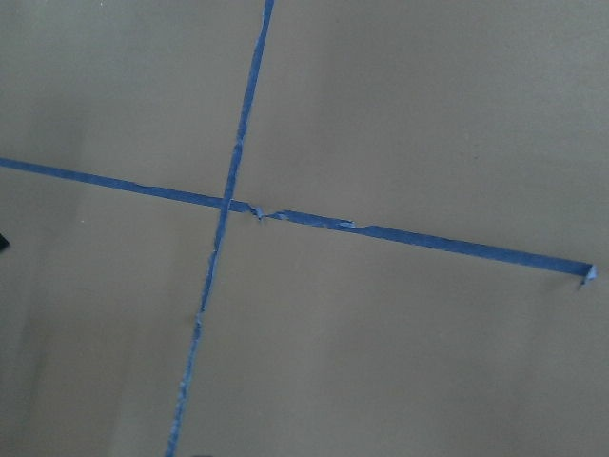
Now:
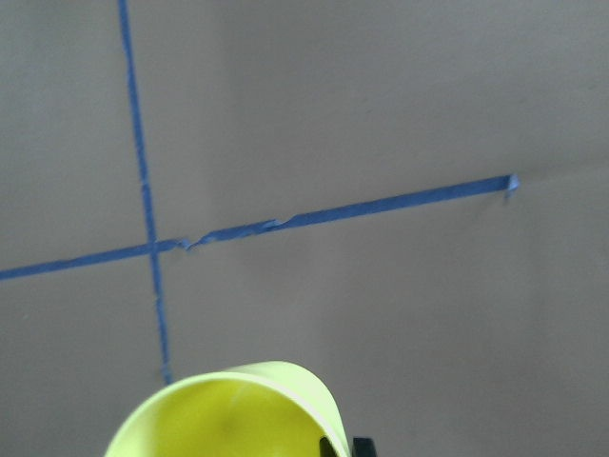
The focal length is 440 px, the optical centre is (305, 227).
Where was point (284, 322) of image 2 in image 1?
[324, 317]
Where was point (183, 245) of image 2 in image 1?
[256, 212]
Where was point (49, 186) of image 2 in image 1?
[149, 112]
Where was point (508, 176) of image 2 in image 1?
[590, 265]
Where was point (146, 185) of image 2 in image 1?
[240, 145]
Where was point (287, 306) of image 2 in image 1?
[333, 304]
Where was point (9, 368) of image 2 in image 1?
[51, 263]
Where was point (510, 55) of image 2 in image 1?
out of view
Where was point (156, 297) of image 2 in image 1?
[213, 250]
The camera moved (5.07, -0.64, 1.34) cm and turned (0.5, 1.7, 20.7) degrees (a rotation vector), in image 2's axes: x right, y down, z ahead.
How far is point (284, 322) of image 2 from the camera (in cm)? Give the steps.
Match in image 1: (324, 317)
Lens distortion: small
Corrected for the turn = (324, 317) rotated by (-0.5, -1.7, -20.7) degrees = (342, 311)
Disparity in x = 342 - 284 = 58 px
Pixels from centre = 342 - 305 = 37 px
Depth = (focal length * move right - pixels from centre * move ahead) / disparity = (440 * 5.07 - 37 * 1.34) / 58 = (2230.8 - 49.58) / 58 = 2181.22 / 58 = 37.6 cm
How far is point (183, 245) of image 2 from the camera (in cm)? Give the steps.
Match in image 1: (256, 212)
Lens distortion: small
Corrected for the turn = (256, 212) rotated by (-0.5, -1.7, -20.7) degrees = (242, 236)
Disparity in x = 242 - 183 = 59 px
Pixels from centre = 242 - 305 = -63 px
Depth = (focal length * move right - pixels from centre * move ahead) / disparity = (440 * 5.07 - (-63) * 1.34) / 59 = (2230.8 - (-84.42)) / 59 = 2315.22 / 59 = 39.2 cm
